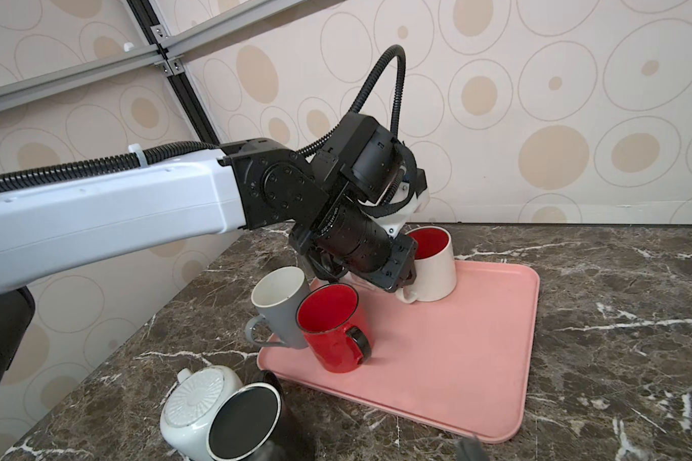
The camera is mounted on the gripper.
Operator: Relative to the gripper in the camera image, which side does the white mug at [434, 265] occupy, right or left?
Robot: right
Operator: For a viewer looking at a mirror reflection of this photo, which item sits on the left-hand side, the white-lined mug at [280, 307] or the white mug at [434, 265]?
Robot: the white mug
